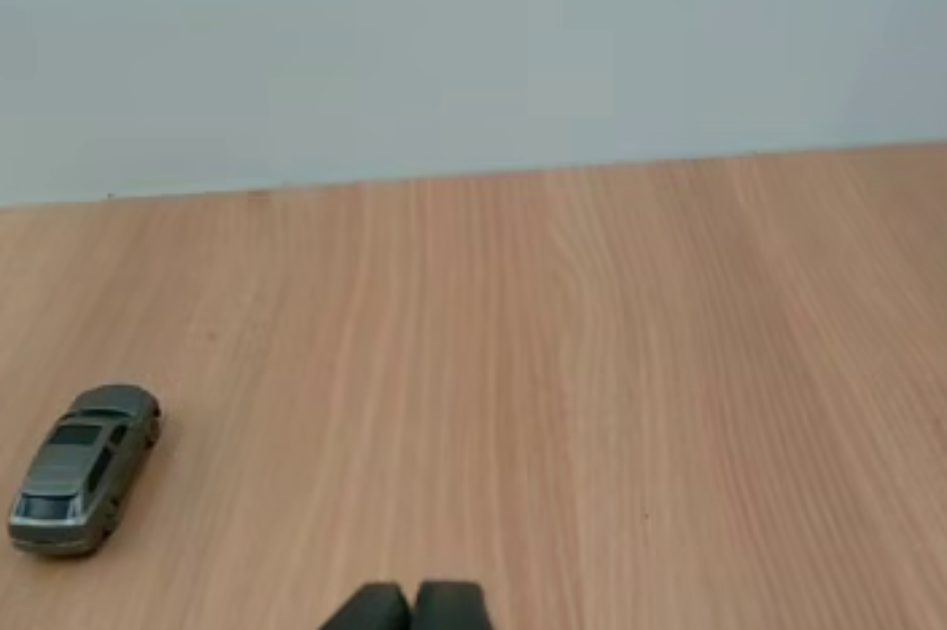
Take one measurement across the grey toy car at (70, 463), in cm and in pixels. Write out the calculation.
Real span ≈ 2.7 cm
Edge pixels: (40, 449), (126, 489)
Apparent span = √((126 − 40)² + (489 − 449)²) = 95 px
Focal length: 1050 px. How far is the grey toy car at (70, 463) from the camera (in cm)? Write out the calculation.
Depth = focal length × real span / apparent span = 1050 × 2.7 / 95 = 29.8 cm
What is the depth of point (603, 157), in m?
0.49
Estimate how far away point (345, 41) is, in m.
0.45
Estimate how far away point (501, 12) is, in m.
0.44
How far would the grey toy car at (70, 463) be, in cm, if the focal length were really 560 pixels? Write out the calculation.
Depth = focal length × real span / apparent span = 560 × 2.7 / 95 = 15.9 cm
